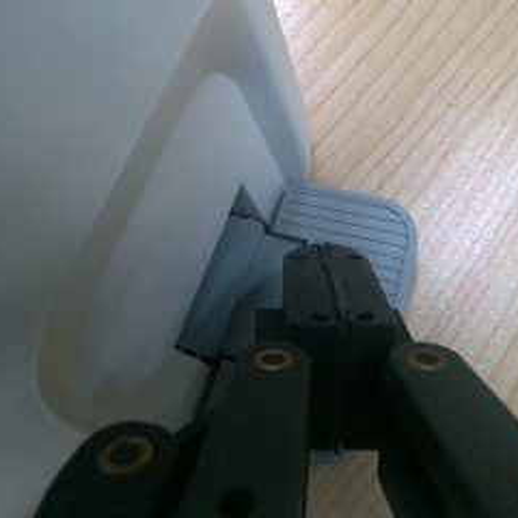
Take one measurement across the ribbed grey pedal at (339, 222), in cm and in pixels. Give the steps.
Actual span ≈ 3.9 cm
Opposite edges: (287, 191), (415, 267)
Span in the image = √((415 − 287)² + (267 − 191)²) = 149 px
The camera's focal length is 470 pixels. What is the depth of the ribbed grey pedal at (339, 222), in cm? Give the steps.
Distance = focal length × actual span / span in the image = 470 × 3.9 / 149 = 12.3 cm
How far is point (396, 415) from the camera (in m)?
0.067
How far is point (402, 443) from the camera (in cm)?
6.7
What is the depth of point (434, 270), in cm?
12.1
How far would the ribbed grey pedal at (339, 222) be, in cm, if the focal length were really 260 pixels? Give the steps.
Distance = focal length × actual span / span in the image = 260 × 3.9 / 149 = 6.8 cm
